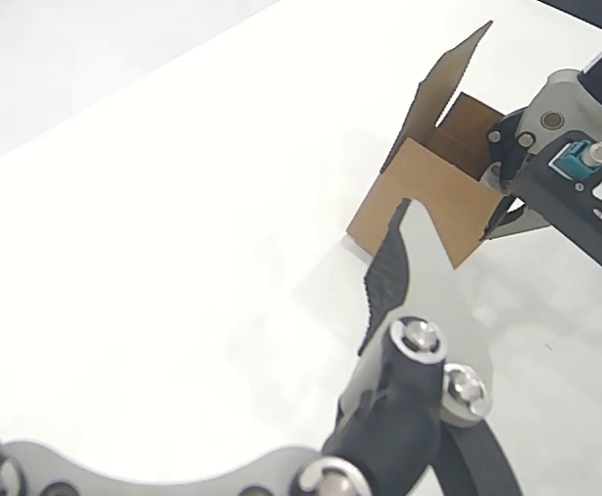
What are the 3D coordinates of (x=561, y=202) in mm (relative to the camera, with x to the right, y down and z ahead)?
(117, -22, 252)

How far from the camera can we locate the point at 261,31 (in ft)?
1.94

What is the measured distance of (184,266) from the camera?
402 millimetres

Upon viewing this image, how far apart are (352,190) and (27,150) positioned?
12.99 inches

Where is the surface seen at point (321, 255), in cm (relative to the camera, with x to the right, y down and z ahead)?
(1.6, 0.6, 43.8)

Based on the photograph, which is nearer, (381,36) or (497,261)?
(497,261)

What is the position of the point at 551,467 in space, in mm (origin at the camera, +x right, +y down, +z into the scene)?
(167, 148, 390)

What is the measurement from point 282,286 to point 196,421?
12.9 centimetres

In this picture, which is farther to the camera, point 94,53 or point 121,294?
point 94,53

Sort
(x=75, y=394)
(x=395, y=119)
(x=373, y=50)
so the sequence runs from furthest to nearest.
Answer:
(x=373, y=50), (x=395, y=119), (x=75, y=394)

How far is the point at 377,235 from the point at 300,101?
0.20 meters

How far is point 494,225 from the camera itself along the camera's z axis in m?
0.39

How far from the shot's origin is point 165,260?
400 mm

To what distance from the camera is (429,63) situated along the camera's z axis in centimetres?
61.3

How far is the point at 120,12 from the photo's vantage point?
1578mm

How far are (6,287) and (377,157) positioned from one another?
1.246 ft

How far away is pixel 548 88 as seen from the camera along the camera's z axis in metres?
0.32

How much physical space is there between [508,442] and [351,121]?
31.8 cm

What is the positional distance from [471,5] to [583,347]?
48.9cm

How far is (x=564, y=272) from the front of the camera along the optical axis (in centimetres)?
48.3

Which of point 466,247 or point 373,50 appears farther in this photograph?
point 373,50

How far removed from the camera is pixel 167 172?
448 millimetres

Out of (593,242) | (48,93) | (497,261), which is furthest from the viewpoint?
(48,93)
